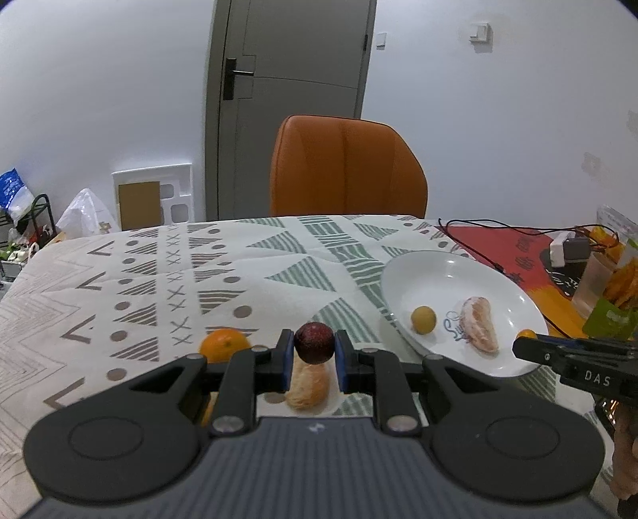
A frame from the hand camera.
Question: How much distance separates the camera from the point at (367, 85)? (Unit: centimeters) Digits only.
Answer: 146.3

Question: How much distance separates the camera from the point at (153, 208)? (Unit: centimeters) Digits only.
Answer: 139.8

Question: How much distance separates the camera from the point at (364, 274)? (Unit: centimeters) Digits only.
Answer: 35.6

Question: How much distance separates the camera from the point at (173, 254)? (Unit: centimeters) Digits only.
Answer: 35.1

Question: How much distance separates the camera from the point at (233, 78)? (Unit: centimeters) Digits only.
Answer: 124.6

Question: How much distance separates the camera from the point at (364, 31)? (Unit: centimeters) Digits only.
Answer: 129.1

